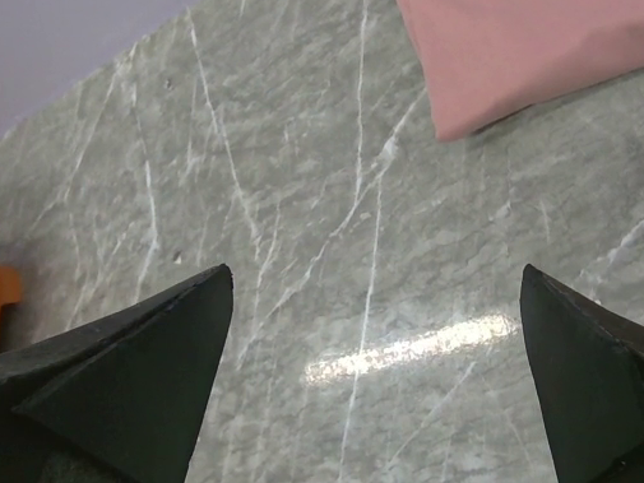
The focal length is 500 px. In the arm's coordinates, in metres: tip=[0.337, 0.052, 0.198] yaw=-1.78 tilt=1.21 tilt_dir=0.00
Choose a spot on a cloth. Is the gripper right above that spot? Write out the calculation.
Cloth: at (529, 9)
Going straight down, the gripper lands at: (532, 322)
Offset right in the image ≈ 0.022 m
Offset up in the image ≈ 0.193 m
Image right, in the arm's axes = (cos(yaw), sin(yaw)) = (cos(-1.78), sin(-1.78)) = (-0.208, -0.978)
Image up, in the arm's axes = (-sin(yaw), cos(yaw)) = (0.978, -0.208)
Move = offset right × image right + offset up × image up = 0.022 × (-0.208, -0.978) + 0.193 × (0.978, -0.208) = (0.184, -0.062) m
Target = tip + move = (0.337, 0.052) + (0.184, -0.062) = (0.521, -0.010) m
Distance to move = √(0.184² + (-0.062)²) = 0.194 m
Lined up (within 0.02 m)? 0.194 ≥ 0.02, so no
